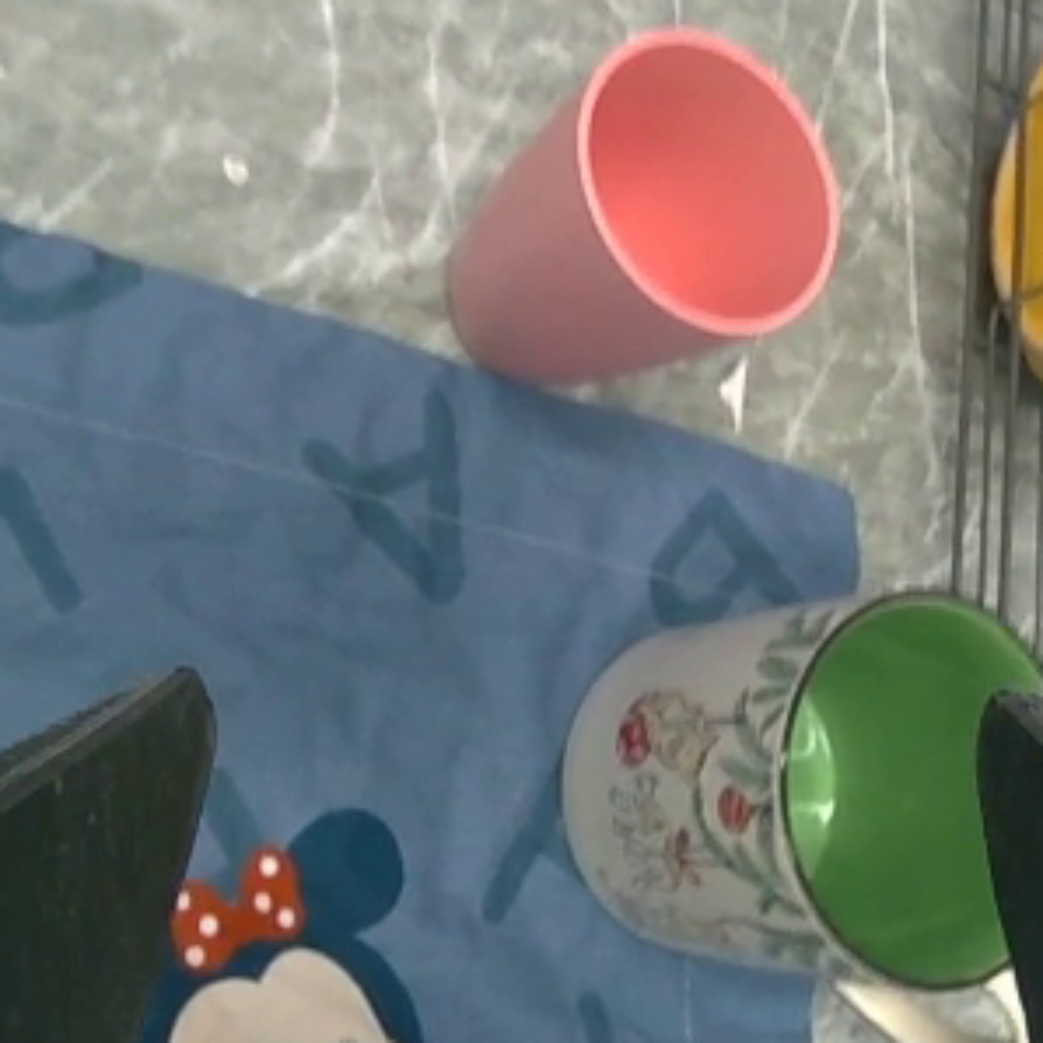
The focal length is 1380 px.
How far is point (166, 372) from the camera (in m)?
0.362
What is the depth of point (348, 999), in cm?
36.0
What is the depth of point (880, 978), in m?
0.328
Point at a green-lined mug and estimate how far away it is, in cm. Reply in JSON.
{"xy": [768, 768], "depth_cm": 32.1}
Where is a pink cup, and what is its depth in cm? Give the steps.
Pixel: (666, 225)
Edges: (528, 380), (788, 91)
Span in the image = √((788 - 528)² + (380 - 91)²) = 389 px
Physical span ≈ 11.0 cm
Distance = focal length · physical span / span in the image = 1380 · 11.0 / 389 = 39.0 cm
